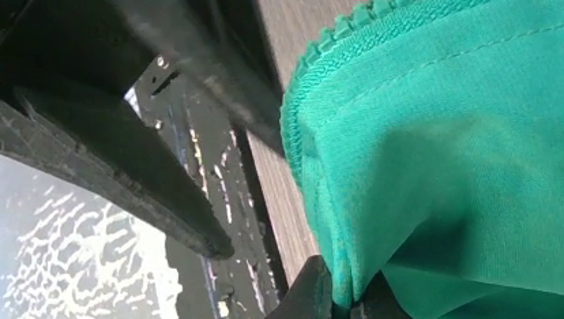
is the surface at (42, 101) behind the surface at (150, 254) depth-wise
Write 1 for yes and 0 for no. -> 0
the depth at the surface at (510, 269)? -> About 11.4 cm
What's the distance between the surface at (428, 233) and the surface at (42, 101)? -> About 11.2 cm
